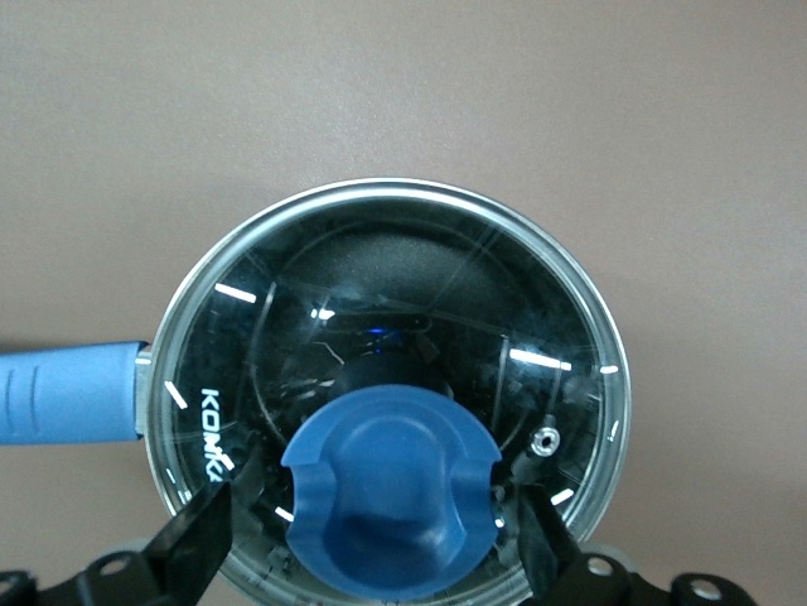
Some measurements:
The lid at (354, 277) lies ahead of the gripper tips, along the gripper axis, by 2.9 centimetres.
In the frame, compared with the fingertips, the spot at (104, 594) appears lower.
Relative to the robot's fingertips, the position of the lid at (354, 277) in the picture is higher.
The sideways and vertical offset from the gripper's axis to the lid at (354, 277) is 1.0 centimetres left and 7.2 centimetres up.
